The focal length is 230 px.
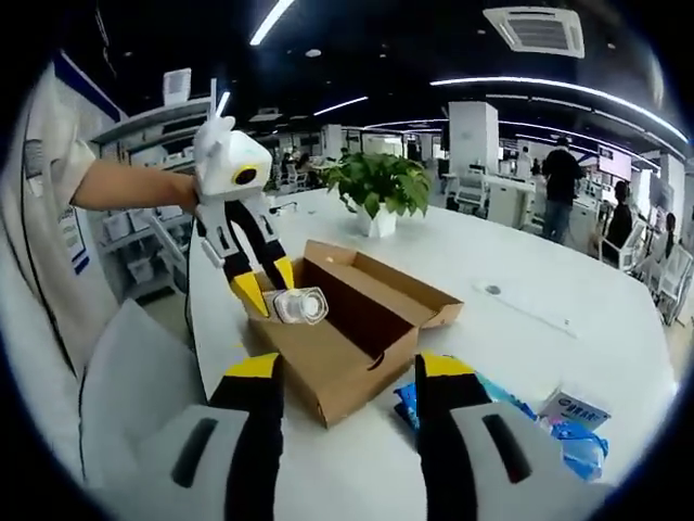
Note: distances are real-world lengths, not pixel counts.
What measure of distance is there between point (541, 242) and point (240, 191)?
1032 millimetres

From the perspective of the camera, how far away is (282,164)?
618.6 centimetres

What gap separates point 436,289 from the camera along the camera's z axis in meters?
0.41

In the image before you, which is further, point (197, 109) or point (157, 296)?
point (157, 296)

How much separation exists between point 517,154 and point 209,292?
6791mm

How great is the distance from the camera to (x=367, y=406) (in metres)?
0.25

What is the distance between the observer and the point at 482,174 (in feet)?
8.64

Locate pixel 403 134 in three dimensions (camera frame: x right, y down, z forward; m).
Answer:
(1.593, -3.469, 5.702)

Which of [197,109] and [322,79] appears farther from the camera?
[322,79]

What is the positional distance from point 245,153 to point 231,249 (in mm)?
93

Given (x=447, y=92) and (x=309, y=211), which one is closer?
(x=309, y=211)

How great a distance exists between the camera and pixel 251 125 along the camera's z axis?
5471 mm

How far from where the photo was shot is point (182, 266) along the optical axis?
3.150ft

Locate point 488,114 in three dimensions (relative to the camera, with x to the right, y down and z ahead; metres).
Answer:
(3.312, -3.336, 3.851)

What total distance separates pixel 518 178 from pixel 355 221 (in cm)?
493.2

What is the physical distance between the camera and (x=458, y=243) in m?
0.71

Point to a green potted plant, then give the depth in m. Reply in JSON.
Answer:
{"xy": [378, 190], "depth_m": 0.685}

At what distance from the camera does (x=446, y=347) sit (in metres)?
0.33
